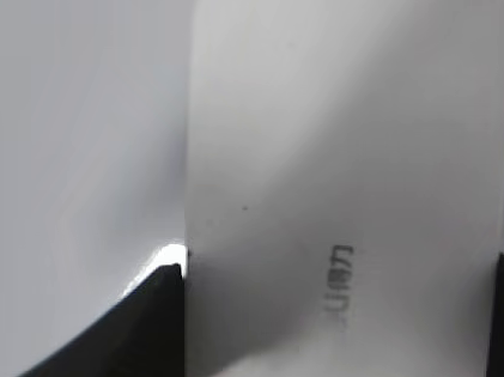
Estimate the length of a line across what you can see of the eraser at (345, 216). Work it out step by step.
Real size ≈ 5.9 cm
Edge pixels: (185, 215), (501, 218)
Size in pixels = √((501 − 185)² + (218 − 215)²) = 316 px
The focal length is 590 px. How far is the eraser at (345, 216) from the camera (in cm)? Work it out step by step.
Depth = focal length × real size ÷ size in pixels = 590 × 5.9 ÷ 316 = 11.0 cm
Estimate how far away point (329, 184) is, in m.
0.109
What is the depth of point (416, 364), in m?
0.114
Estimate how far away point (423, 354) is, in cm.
11.3
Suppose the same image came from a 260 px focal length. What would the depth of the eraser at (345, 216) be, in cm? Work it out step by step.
Depth = focal length × real size ÷ size in pixels = 260 × 5.9 ÷ 316 = 4.9 cm
